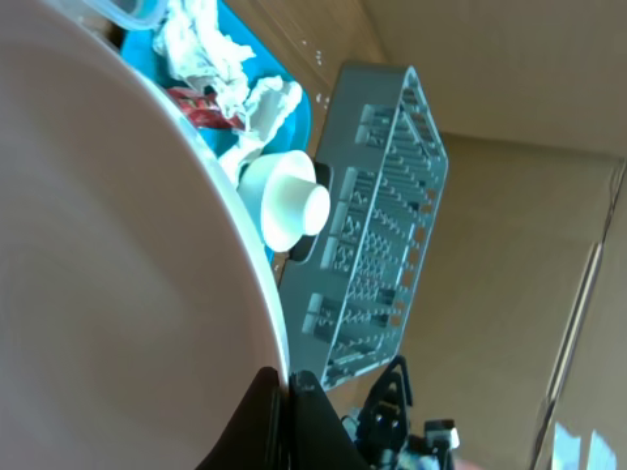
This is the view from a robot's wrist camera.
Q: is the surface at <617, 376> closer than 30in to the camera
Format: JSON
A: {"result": false}
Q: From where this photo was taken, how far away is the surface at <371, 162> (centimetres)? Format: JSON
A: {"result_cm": 61.6}
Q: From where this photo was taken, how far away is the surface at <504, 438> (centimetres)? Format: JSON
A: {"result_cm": 109.9}
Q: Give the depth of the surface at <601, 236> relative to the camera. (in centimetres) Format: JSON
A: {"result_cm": 106.7}
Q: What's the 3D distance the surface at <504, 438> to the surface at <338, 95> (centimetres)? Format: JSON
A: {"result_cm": 96.3}
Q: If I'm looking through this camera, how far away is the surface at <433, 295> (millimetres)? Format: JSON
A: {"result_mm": 1197}
